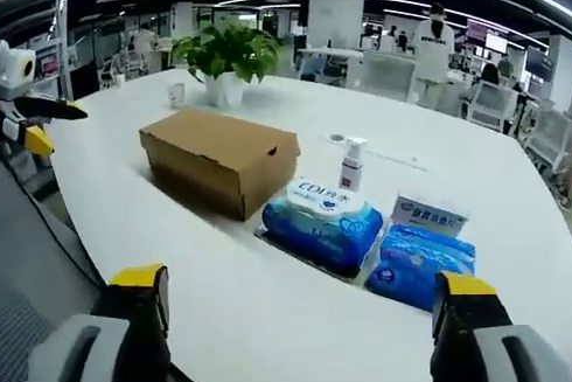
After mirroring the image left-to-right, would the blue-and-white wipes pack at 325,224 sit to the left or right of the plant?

Left.

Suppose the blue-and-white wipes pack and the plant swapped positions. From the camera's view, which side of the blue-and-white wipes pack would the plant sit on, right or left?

Right.

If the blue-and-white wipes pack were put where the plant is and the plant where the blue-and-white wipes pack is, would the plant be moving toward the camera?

Yes.

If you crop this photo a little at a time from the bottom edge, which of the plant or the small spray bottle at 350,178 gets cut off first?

The small spray bottle.

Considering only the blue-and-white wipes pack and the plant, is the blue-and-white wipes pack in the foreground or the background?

The foreground.

